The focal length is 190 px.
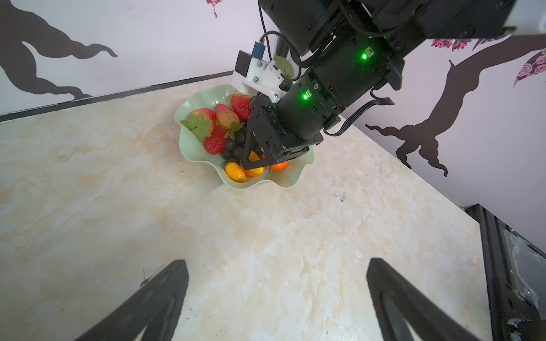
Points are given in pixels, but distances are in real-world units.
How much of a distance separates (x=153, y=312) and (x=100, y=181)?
25.9 centimetres

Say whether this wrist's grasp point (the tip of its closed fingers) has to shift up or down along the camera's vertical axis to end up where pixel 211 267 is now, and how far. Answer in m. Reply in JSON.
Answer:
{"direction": "down", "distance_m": 0.070}

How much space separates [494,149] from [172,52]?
0.784m

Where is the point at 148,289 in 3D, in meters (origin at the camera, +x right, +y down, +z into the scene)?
(-0.049, 0.046, 0.073)

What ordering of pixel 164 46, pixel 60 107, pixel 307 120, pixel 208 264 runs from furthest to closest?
pixel 164 46, pixel 60 107, pixel 208 264, pixel 307 120

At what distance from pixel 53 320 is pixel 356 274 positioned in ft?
1.123

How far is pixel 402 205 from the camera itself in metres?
0.419

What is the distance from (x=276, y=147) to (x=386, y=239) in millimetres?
291

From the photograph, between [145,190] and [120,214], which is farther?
[145,190]

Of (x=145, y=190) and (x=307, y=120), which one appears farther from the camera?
(x=145, y=190)

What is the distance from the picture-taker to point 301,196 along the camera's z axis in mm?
346

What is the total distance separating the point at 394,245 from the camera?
344mm

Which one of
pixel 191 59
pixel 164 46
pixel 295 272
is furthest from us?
pixel 191 59

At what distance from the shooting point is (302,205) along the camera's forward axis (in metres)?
0.334

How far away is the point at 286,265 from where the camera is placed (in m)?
0.264

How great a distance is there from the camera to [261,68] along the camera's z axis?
9.76 inches

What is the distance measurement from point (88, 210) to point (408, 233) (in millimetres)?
512

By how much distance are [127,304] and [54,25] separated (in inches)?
16.51

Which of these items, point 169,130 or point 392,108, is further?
point 392,108

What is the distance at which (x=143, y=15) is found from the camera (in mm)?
351

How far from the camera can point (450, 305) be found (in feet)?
1.004

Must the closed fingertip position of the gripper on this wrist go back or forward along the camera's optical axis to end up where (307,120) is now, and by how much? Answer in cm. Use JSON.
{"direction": "forward", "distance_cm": 10.7}

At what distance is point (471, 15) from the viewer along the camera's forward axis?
11.7 centimetres

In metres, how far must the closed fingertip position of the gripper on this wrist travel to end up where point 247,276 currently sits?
0.173

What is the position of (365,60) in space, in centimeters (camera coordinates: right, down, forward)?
(7.5, -7.9, 15.9)

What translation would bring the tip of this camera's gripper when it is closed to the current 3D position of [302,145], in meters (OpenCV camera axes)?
(0.031, -0.068, 0.123)

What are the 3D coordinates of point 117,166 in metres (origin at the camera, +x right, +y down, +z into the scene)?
(-0.228, 0.007, 0.272)
